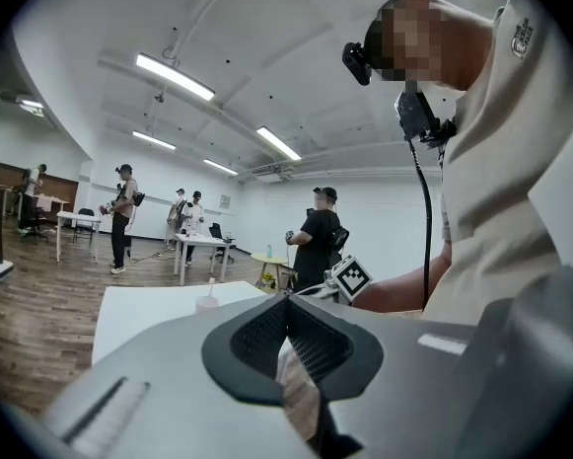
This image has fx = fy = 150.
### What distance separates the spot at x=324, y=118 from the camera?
About 268.7 centimetres.

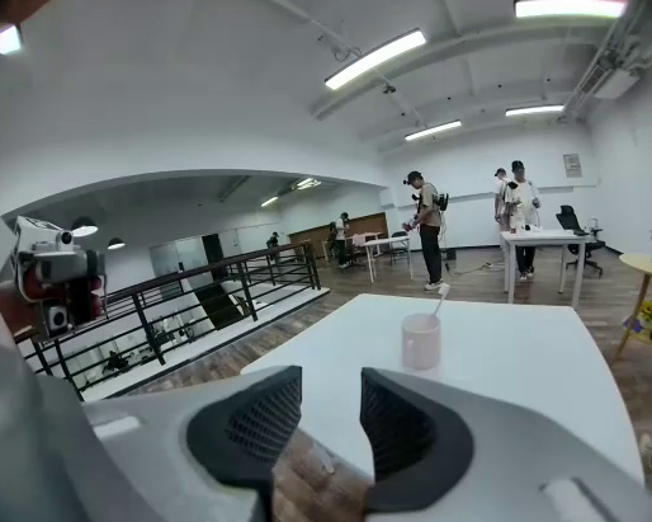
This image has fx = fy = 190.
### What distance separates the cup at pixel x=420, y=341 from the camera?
About 32.2 centimetres.

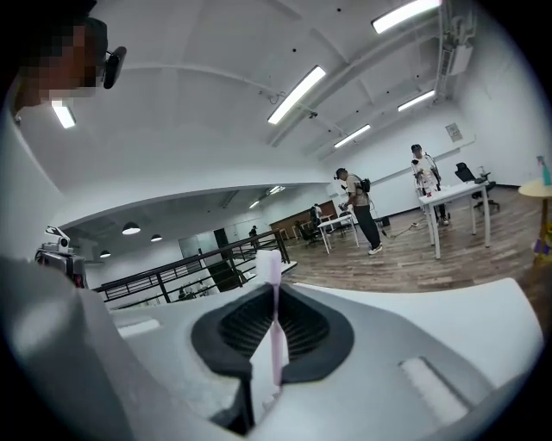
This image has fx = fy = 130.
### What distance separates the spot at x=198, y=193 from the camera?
About 231.0 centimetres.

